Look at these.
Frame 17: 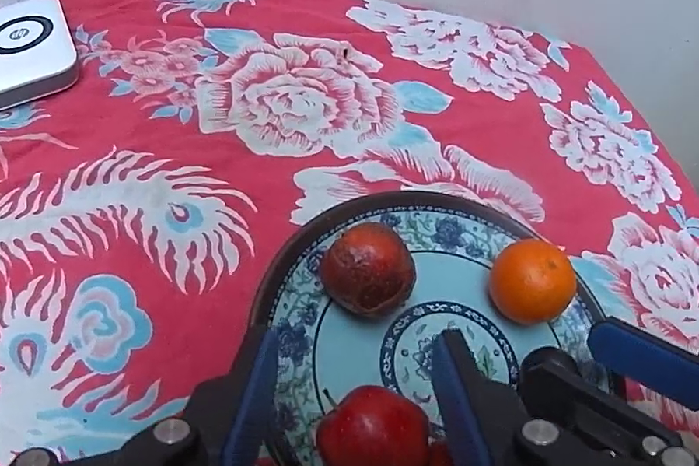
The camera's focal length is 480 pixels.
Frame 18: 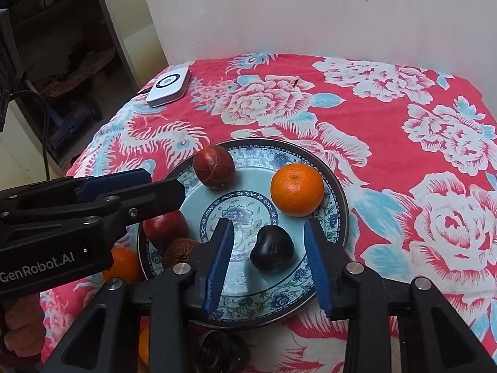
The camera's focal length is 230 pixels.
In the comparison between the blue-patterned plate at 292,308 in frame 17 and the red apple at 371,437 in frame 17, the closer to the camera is the red apple.
